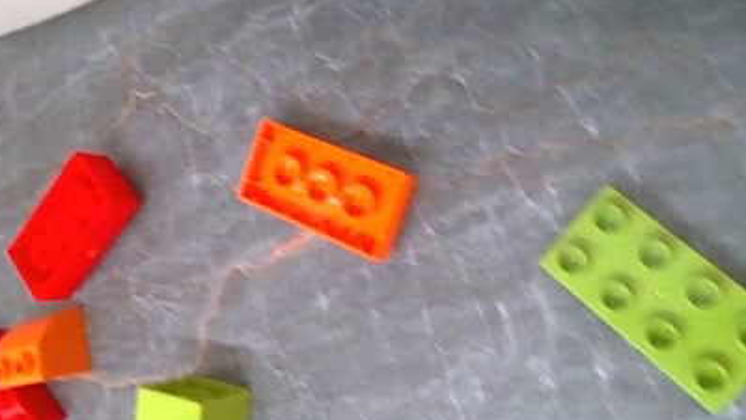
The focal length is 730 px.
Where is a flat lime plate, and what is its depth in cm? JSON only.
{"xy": [668, 295], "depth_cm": 20.5}
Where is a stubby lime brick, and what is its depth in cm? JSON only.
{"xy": [194, 415], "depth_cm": 26.6}
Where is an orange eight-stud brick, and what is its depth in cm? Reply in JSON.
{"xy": [327, 187], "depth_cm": 26.6}
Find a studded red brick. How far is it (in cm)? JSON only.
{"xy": [2, 404], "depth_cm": 34.0}
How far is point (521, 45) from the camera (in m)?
0.239
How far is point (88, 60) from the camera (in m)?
0.345
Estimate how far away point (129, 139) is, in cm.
32.9
